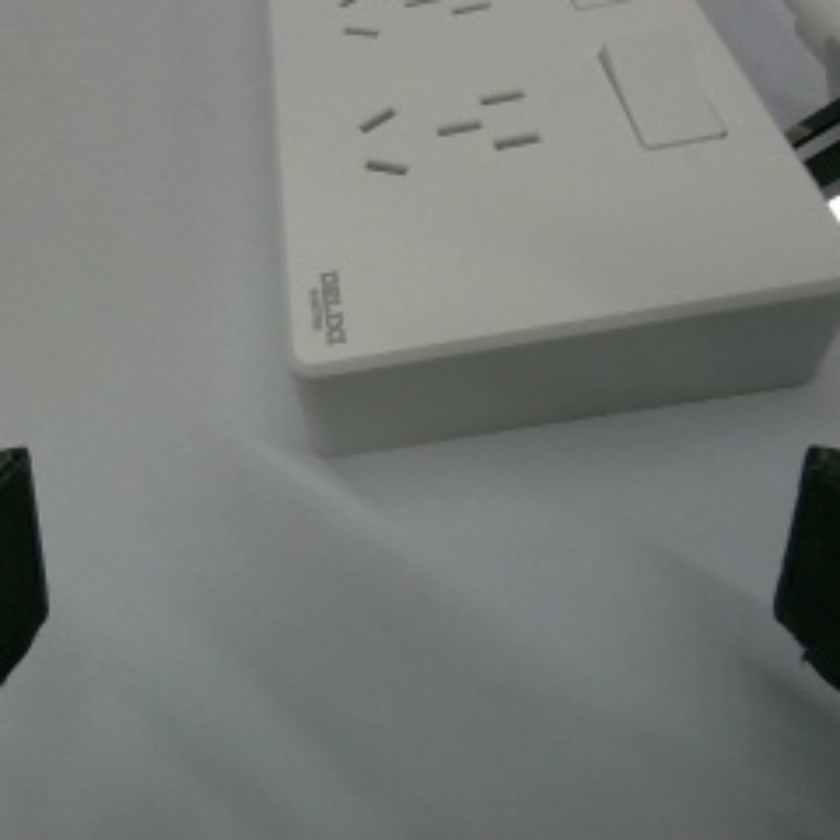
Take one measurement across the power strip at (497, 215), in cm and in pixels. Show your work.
True size ≈ 8.5 cm
Edge pixels: (286, 228), (824, 196)
Size in pixels = sqrt((824 - 286)^2 + (228 - 196)^2) = 539 px
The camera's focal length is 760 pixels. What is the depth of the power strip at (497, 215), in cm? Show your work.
Distance from the camera = focal length * true size / size in pixels = 760 * 8.5 / 539 = 12.0 cm
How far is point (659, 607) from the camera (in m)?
0.112
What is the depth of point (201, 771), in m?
0.109
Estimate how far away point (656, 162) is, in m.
0.126
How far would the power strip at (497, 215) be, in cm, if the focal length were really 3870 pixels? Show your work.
Distance from the camera = focal length * true size / size in pixels = 3870 * 8.5 / 539 = 61.0 cm
